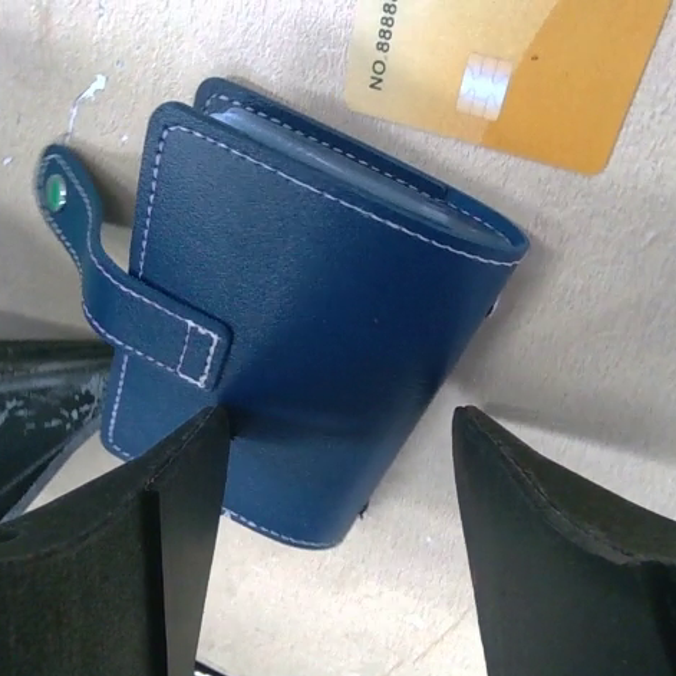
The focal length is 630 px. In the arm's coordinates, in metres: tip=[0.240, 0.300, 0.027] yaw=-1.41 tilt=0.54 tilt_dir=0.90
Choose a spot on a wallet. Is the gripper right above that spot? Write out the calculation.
Wallet: at (297, 302)
Spot straight below the gripper: (339, 418)
Offset right in the image: about -0.004 m
Offset up in the image: about 0.034 m
Image right, in the arm's axes = (cos(yaw), sin(yaw)) = (cos(-1.41), sin(-1.41)) = (0.160, -0.987)
Image up, in the arm's axes = (-sin(yaw), cos(yaw)) = (0.987, 0.160)
Move = offset right * image right + offset up * image up = -0.004 * (0.160, -0.987) + 0.034 * (0.987, 0.160) = (0.033, 0.009) m
Target = tip + move = (0.240, 0.300) + (0.033, 0.009) = (0.273, 0.309) m
Length of the move = sqrt(0.033^2 + 0.009^2) = 0.034 m
Lined up (within 0.02 m)? 0.034 >= 0.02, so no
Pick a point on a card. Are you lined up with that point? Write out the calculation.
Card: at (510, 75)
Spot straight below the gripper: (339, 418)
Offset right in the image: about 0.028 m
Offset up in the image: about 0.075 m
Image right, in the arm's axes = (cos(yaw), sin(yaw)) = (cos(-1.41), sin(-1.41)) = (0.160, -0.987)
Image up, in the arm's axes = (-sin(yaw), cos(yaw)) = (0.987, 0.160)
Move = offset right * image right + offset up * image up = 0.028 * (0.160, -0.987) + 0.075 * (0.987, 0.160) = (0.079, -0.016) m
Target = tip + move = (0.240, 0.300) + (0.079, -0.016) = (0.319, 0.284) m
Length of the move = sqrt(0.079^2 + (-0.016)^2) = 0.081 m
Lined up (within 0.02 m)? 0.081 >= 0.02, so no
